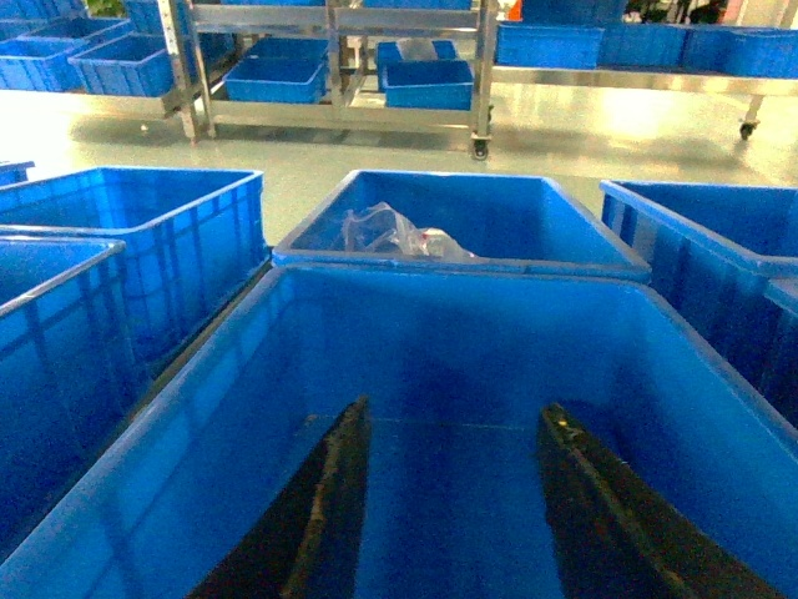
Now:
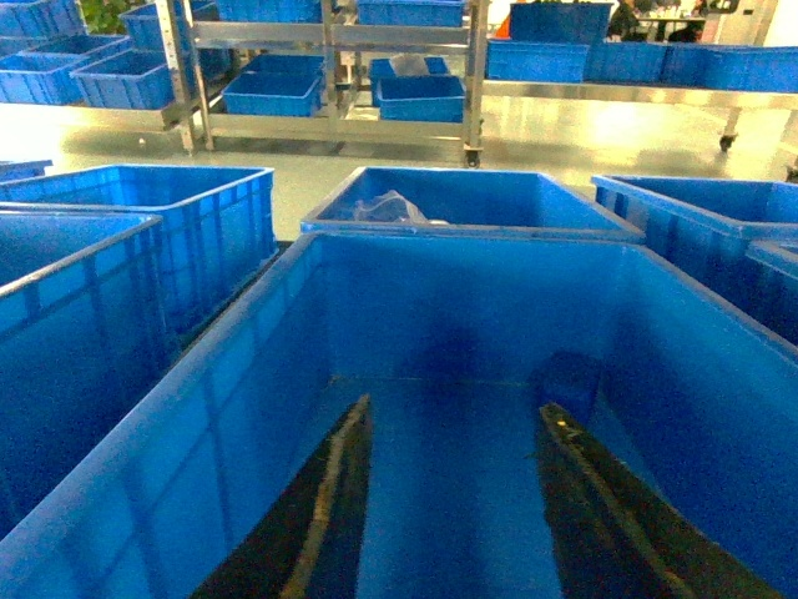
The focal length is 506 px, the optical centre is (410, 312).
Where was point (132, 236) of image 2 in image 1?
[87, 270]
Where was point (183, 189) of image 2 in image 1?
[170, 191]
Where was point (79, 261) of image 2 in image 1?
[19, 309]
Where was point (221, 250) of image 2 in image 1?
[201, 265]
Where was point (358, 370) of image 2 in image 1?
[336, 410]
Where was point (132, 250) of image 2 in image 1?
[88, 285]
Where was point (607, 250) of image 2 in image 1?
[609, 289]
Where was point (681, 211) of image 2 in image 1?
[693, 235]
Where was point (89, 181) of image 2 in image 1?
[69, 186]
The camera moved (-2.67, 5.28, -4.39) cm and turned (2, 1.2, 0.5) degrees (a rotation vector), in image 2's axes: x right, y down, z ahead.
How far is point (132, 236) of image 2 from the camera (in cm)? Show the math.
In image 1: (87, 270)
Lens distortion: small
Corrected for the turn = (87, 270) rotated by (-2, -1.2, -0.5) degrees = (72, 290)
Shift in x = 72 - 132 = -60 px
Pixels from centre = 72 - 410 = -338 px
Depth = (focal length * move right - pixels from centre * move ahead) / shift = (506 * (-2.67) - (-338) * (-4.39)) / (-60) = (-1351.02 - 1483.82) / (-60) = -2834.84 / (-60) = 47.2 cm
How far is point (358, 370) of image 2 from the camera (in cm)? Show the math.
In image 1: (336, 410)
Lens distortion: small
Corrected for the turn = (336, 410) rotated by (-2, -1.2, -0.5) degrees = (325, 430)
Shift in y = 430 - 370 = 60 px
Pixels from centre = 430 - 312 = 118 px
Depth = (focal length * move down - pixels from centre * move ahead) / shift = (506 * 5.28 - 118 * (-4.39)) / 60 = (2671.68 - (-518.02)) / 60 = 3189.7 / 60 = 53.2 cm
